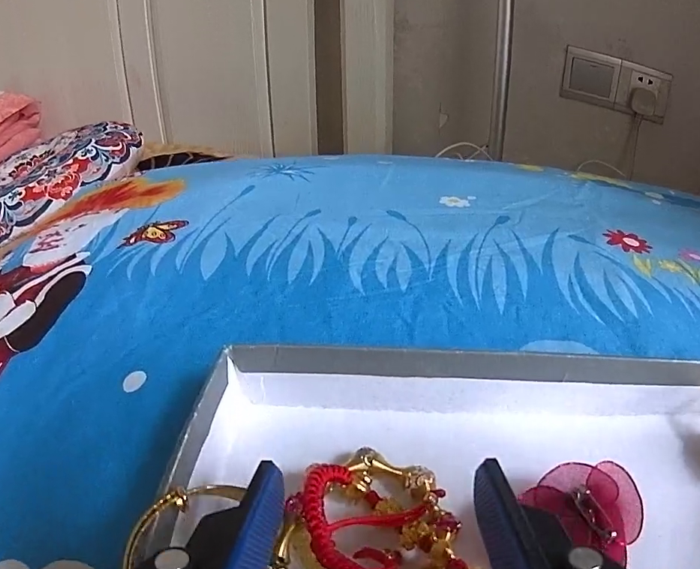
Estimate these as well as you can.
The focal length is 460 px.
In this picture, how far from the camera is the surface at 434,89? Use a full sentence. Answer: The camera depth at the surface at 434,89 is 686mm.
Quick one: depth of the surface at 553,49? Use a full sentence. Answer: The surface at 553,49 has a depth from the camera of 589mm.
Camera-to-surface at 187,326 range? Use a full sentence. Answer: The estimated depth of the surface at 187,326 from the camera is 222mm.
Camera-to-surface at 587,98 range? Use a full sentence. Answer: The range from the camera to the surface at 587,98 is 610mm.
What is the distance between the camera and the surface at 170,261? Use a full sentence. Answer: The surface at 170,261 appears at a camera distance of 270mm.
The surface at 171,37 vs the surface at 84,348: is the first one farther from the camera? Yes or no? Answer: yes
